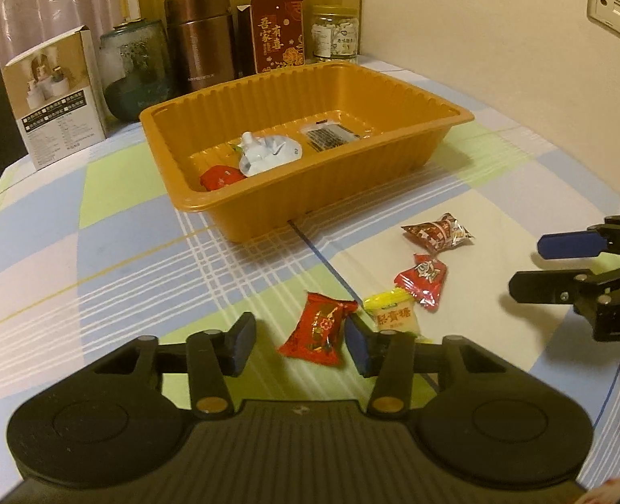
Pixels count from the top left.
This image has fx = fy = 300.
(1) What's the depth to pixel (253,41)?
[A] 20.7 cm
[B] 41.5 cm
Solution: B
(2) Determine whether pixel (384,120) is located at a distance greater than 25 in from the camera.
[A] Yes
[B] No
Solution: B
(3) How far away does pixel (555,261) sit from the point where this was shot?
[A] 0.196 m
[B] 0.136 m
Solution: A
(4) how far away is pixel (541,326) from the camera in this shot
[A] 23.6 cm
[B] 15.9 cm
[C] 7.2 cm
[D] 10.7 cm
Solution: B
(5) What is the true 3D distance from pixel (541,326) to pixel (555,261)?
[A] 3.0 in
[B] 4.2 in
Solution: A
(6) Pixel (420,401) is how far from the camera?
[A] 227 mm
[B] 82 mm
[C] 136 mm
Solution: C
